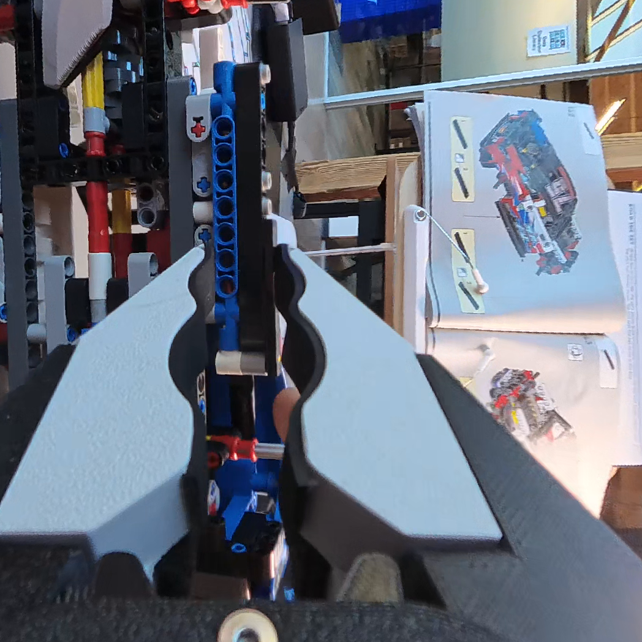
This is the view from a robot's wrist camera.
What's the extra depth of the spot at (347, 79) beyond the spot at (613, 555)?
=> By about 184.2 inches.
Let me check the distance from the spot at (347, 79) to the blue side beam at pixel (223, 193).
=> Looks like 202.9 inches.
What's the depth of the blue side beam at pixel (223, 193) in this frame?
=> 5.8 inches.
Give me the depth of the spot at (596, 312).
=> Maybe 20.6 inches.
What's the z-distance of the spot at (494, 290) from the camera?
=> It's roughly 19.9 inches from the lens.
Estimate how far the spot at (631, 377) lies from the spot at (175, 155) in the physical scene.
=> 21.9 inches or so.
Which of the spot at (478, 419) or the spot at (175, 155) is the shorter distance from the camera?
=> It's the spot at (478, 419).
